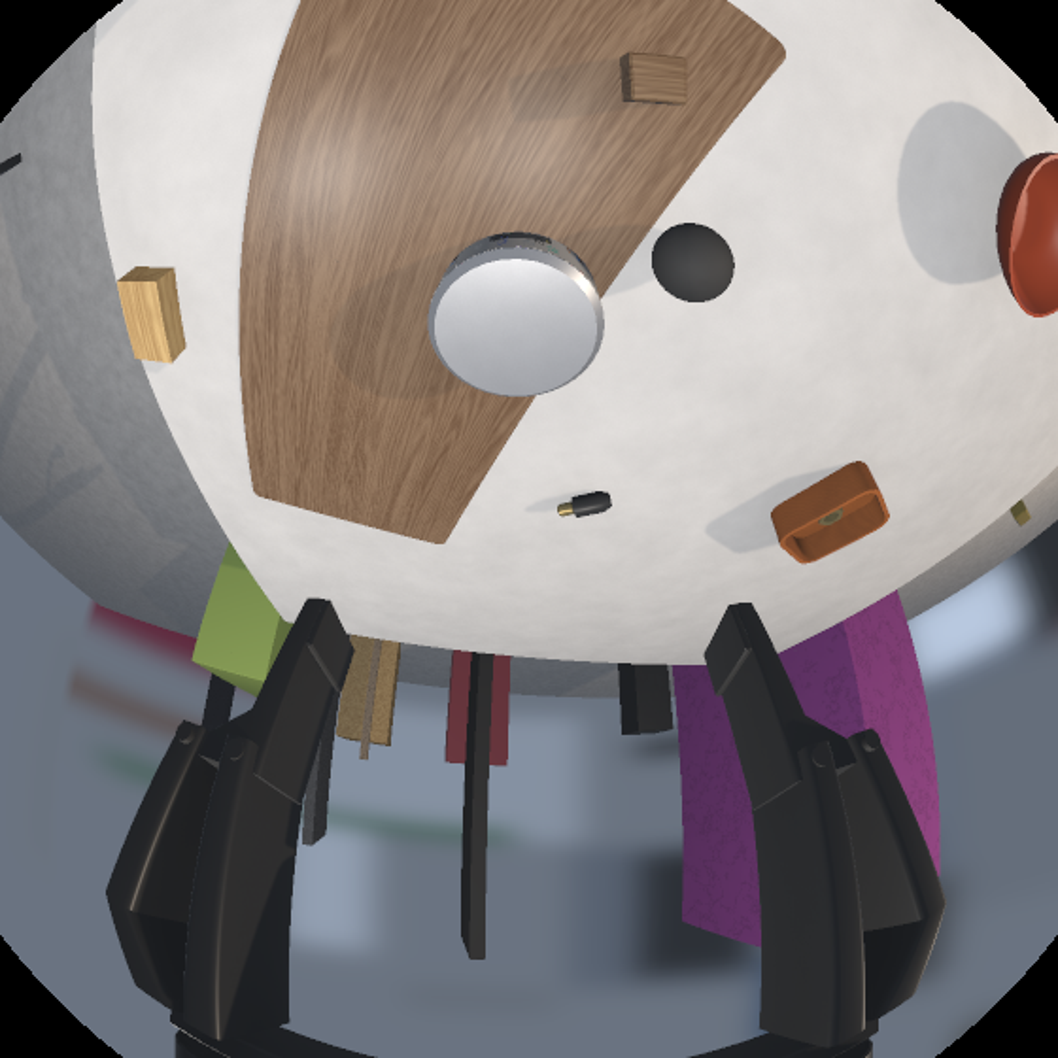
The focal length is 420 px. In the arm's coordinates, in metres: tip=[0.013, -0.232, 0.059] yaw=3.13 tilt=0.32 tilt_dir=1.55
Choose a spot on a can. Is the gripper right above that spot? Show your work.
Can: at (516, 316)
Going straight down, the gripper lands at: (533, 329)
Gap right in the picture ≈ -0.007 m
Gap up in the picture ≈ 0.008 m
Picture right, in the arm's axes = (cos(yaw), sin(yaw)) = (cos(3.13), sin(3.13)) = (-1.000, 0.012)
Picture up, in the arm's axes = (-sin(yaw), cos(yaw)) = (-0.012, -1.000)
Move = gap right × picture right + gap up × picture up = -0.007 × (-1.000, 0.012) + 0.008 × (-0.012, -1.000) = (0.007, -0.008) m
Goal = tip + move = (0.013, -0.232) + (0.007, -0.008) = (0.020, -0.240) m
Length of the move = √(0.007² + (-0.008)²) = 0.011 m
Lined up (within 0.02 m)? 0.011 < 0.02, so yes
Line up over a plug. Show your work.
Plug: at (586, 505)
Going straight down, the gripper lands at: (533, 329)
Gap right in the picture ≈ 0.044 m
Gap up in the picture ≈ -0.168 m
Picture right, in the arm's axes = (cos(yaw), sin(yaw)) = (cos(3.13), sin(3.13)) = (-1.000, 0.012)
Picture up, in the arm's axes = (-sin(yaw), cos(yaw)) = (-0.012, -1.000)
Move = gap right × picture right + gap up × picture up = 0.044 × (-1.000, 0.012) + (-0.168) × (-0.012, -1.000) = (-0.042, 0.169) m
Goal = tip + move = (0.013, -0.232) + (-0.042, 0.169) = (-0.029, -0.063) m
Length of the move = √((-0.042)² + 0.169²) = 0.174 m
Lined up before the move (within 0.02 m)? 0.174 ≥ 0.02, so no
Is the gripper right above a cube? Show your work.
Cube: at (654, 84)
Going straight down, the gripper lands at: (533, 329)
Gap right in the picture ≈ 0.046 m
Gap up in the picture ≈ 0.119 m
Picture right, in the arm's axes = (cos(yaw), sin(yaw)) = (cos(3.13), sin(3.13)) = (-1.000, 0.012)
Picture up, in the arm's axes = (-sin(yaw), cos(yaw)) = (-0.012, -1.000)
Move = gap right × picture right + gap up × picture up = 0.046 × (-1.000, 0.012) + 0.119 × (-0.012, -1.000) = (-0.047, -0.118) m
Goal = tip + move = (0.013, -0.232) + (-0.047, -0.118) = (-0.034, -0.350) m
Length of the move = √((-0.047)² + (-0.118)²) = 0.127 m
Lined up (within 0.02 m)? 0.127 ≥ 0.02, so no
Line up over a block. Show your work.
Block: at (152, 312)
Going straight down, the gripper lands at: (533, 329)
Gap right in the picture ≈ -0.234 m
Gap up in the picture ≈ 0.042 m
Picture right, in the arm's axes = (cos(yaw), sin(yaw)) = (cos(3.13), sin(3.13)) = (-1.000, 0.012)
Picture up, in the arm's axes = (-sin(yaw), cos(yaw)) = (-0.012, -1.000)
Move = gap right × picture right + gap up × picture up = -0.234 × (-1.000, 0.012) + 0.042 × (-0.012, -1.000) = (0.233, -0.045) m
Goal = tip + move = (0.013, -0.232) + (0.233, -0.045) = (0.246, -0.277) m
Length of the move = √(0.233² + (-0.045)²) = 0.237 m
Lined up before the move (within 0.02 m)? 0.237 ≥ 0.02, so no
